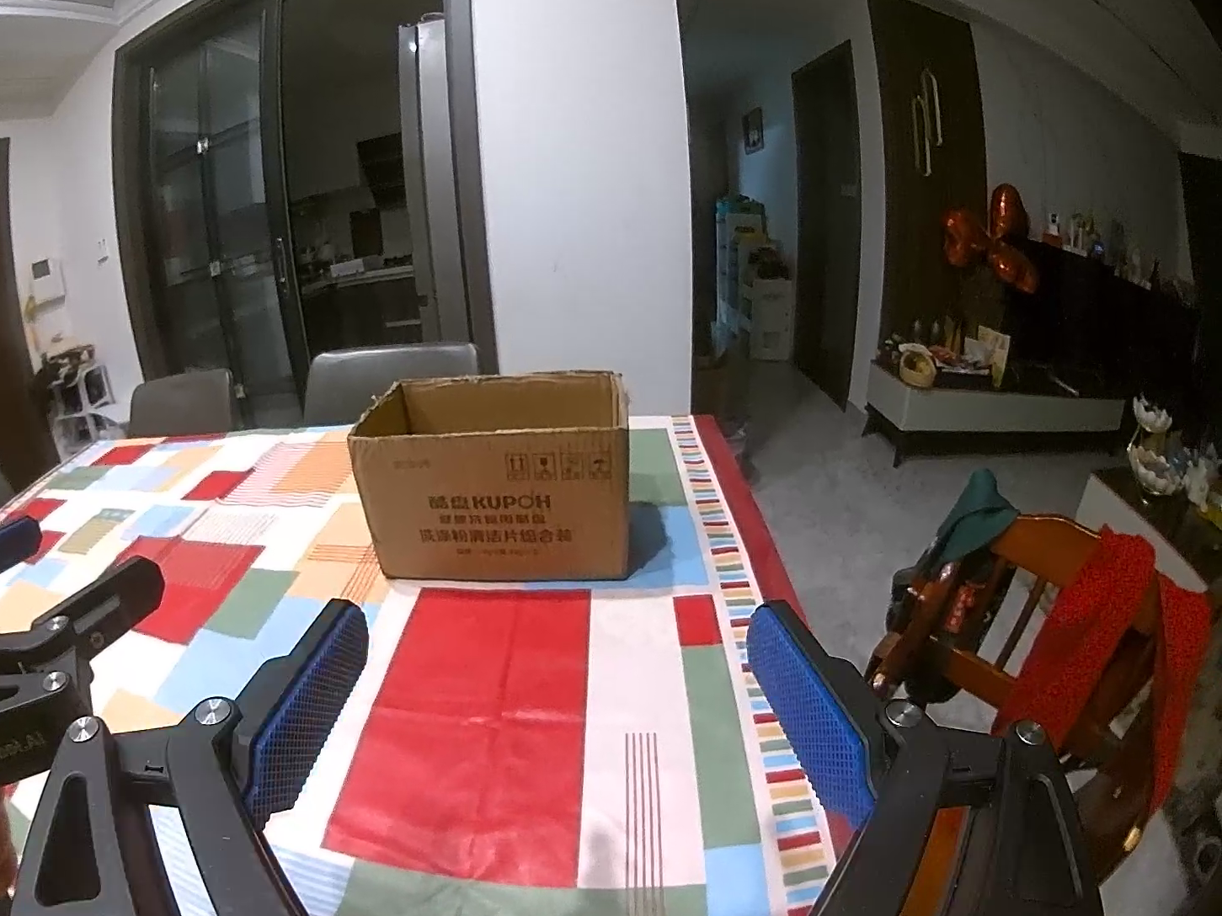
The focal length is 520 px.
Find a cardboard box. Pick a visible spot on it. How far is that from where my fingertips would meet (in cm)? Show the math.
Where the fingertips would meet: at (562, 597), depth ~ 12.9 cm
Cardboard box: at (482, 476), depth ~ 41.0 cm
Forward = object depth - fingertip depth = 41.0 - 12.9 = 28.1 cm
Right of the fingertips ~ -6.2 cm
Down from the fingertips ~ -1.9 cm
Straight-line distance = sqrt(forward**2 + right**2 + down**2) = sqrt(28.1**2 + (-6.2)**2 + (-1.9)**2) = 28.8 cm
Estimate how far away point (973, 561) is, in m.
0.409
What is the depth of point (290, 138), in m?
3.020
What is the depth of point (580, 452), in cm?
39.4
